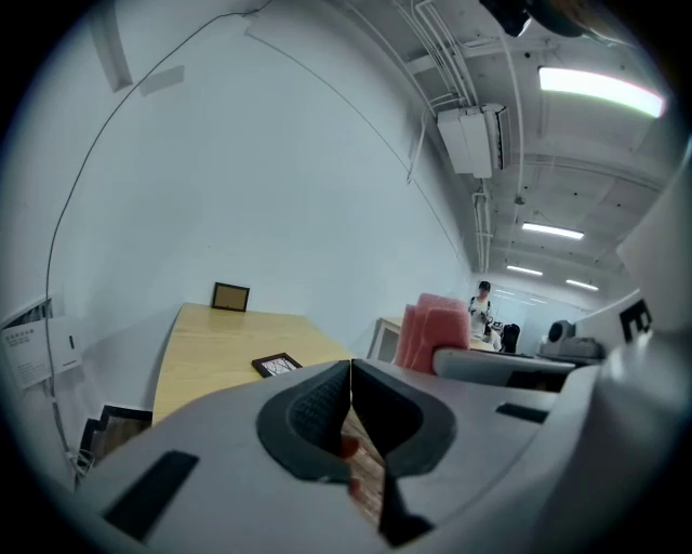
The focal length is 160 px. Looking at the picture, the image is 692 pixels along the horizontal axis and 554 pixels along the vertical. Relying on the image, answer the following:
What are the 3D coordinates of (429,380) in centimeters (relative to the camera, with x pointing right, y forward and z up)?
(4.3, 7.2, -5.4)

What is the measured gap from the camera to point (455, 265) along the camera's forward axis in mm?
2988

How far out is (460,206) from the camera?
274.3cm

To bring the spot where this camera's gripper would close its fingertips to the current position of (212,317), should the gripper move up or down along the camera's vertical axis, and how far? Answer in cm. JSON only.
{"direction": "down", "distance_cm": 9.3}

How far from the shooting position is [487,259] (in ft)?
12.848

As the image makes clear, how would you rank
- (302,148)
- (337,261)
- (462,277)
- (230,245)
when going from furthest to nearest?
(462,277)
(337,261)
(302,148)
(230,245)

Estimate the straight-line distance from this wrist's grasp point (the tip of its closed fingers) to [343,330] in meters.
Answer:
1.075

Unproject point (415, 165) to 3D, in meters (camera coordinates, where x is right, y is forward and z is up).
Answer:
(0.675, 1.362, 1.115)

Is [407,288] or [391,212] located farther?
[407,288]

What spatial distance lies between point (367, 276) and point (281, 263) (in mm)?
647

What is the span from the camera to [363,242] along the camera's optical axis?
3.671 feet

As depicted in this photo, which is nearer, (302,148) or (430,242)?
(302,148)

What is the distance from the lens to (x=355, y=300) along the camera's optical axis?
116.4 centimetres

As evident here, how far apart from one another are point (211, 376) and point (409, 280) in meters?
1.715

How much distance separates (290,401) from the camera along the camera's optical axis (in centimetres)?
5.7

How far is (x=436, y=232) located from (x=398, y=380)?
234.5cm

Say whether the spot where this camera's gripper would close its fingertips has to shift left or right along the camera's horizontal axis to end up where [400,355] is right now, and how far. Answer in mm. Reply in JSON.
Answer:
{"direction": "right", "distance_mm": 35}

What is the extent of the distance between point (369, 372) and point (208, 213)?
0.759 meters

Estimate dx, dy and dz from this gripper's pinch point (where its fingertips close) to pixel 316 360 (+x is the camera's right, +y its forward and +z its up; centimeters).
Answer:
(-11.0, 38.1, -21.8)

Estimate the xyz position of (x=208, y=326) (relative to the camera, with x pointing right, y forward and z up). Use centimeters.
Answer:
(-45.4, 42.5, -16.0)

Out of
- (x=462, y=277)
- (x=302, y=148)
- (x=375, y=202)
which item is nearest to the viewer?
(x=302, y=148)

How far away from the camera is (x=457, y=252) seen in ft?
9.577

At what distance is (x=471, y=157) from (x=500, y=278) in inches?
176.06

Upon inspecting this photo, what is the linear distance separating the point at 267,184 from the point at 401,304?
5.069 ft

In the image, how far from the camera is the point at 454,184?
2.415m

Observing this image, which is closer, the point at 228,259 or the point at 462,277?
the point at 228,259

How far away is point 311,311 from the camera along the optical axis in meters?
0.928
